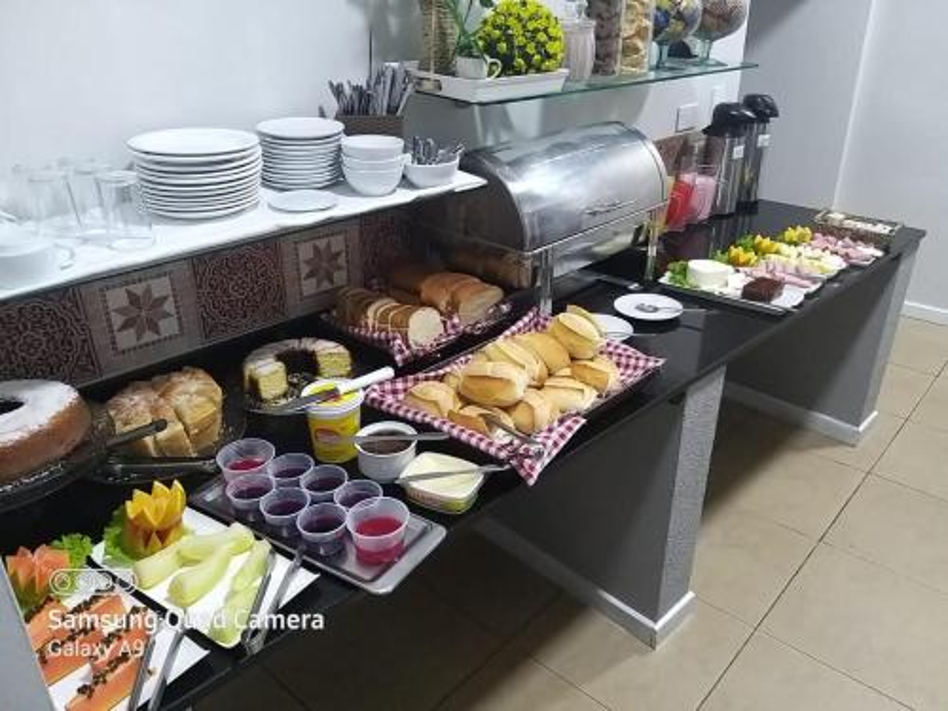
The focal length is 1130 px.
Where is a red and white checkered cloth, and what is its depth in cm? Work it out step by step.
Pixel: (510, 450)
Endpoints: (370, 404), (662, 363)
Size in the image = √((662 − 370)² + (404 − 363)²) = 295 px
Physical size ≈ 45.4 cm
Distance from the camera = focal length × physical size / size in the image = 1130 × 45.4 / 295 = 173.9 cm
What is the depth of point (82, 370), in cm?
172.2
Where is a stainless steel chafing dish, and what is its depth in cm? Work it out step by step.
Pixel: (550, 205)
Endpoints: (425, 236), (664, 169)
Size in the image = √((664 − 425)² + (236 − 169)²) = 248 px
Physical size ≈ 44.3 cm
Distance from the camera = focal length × physical size / size in the image = 1130 × 44.3 / 248 = 201.9 cm
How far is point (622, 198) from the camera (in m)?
2.109
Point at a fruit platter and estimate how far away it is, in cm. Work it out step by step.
Pixel: (192, 562)
Endpoints: (110, 524), (285, 601)
Size in the image = √((285 − 110)² + (601 − 524)²) = 191 px
Physical size ≈ 24.1 cm
Distance from the camera = focal length × physical size / size in the image = 1130 × 24.1 / 191 = 142.6 cm
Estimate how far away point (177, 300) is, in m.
1.809
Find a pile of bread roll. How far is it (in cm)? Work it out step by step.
Pixel: (526, 378)
Endpoints: (406, 404), (607, 357)
Size in the image = √((607 − 406)² + (404 − 357)²) = 206 px
Physical size ≈ 32.1 cm
Distance from the camera = focal length × physical size / size in the image = 1130 × 32.1 / 206 = 176.1 cm
